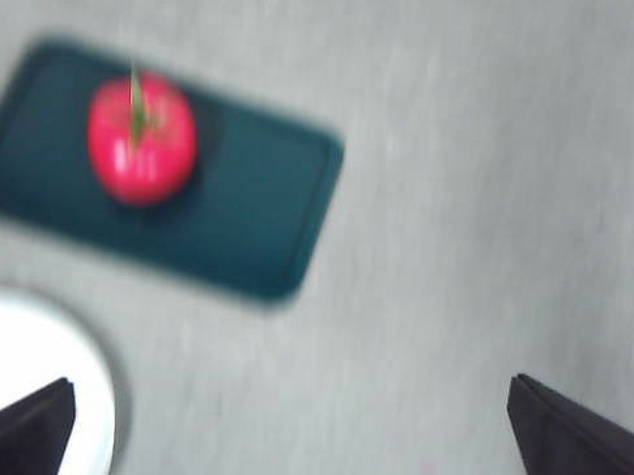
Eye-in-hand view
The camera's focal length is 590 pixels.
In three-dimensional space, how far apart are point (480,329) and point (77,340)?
30.3 centimetres
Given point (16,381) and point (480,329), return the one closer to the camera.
point (16,381)
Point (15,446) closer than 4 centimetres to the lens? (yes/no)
no
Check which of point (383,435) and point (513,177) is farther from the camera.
point (513,177)
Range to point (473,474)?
43.8 centimetres
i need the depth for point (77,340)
39.9 centimetres
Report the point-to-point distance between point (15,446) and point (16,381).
34.3 centimetres
